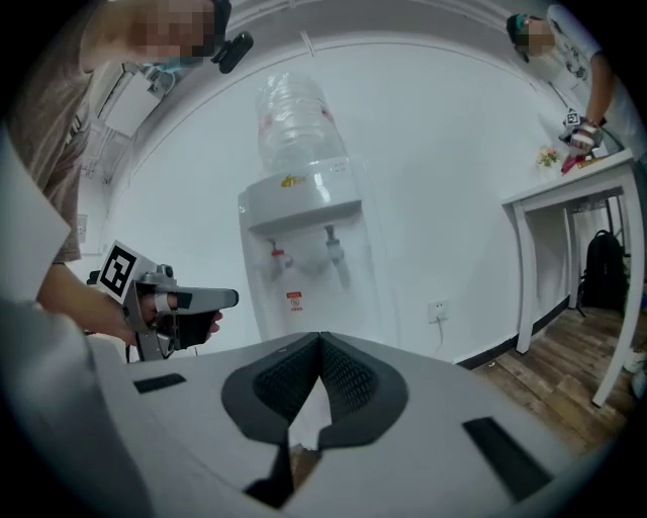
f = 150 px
The dispenser and point <244, 291>: which is further from the camera?
For the dispenser versus point <244, 291>, the deeper object is point <244, 291>.
Of point <225, 295> and point <349, 183>, which one is farther from the camera?
Seen from the camera, of point <349, 183> and point <225, 295> the further one is point <349, 183>.
Give me the direct distance from point <268, 208> to point <459, 223>.
Taking depth into account, point <268, 208> and point <459, 223> are 69.0cm apart.
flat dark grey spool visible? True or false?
false
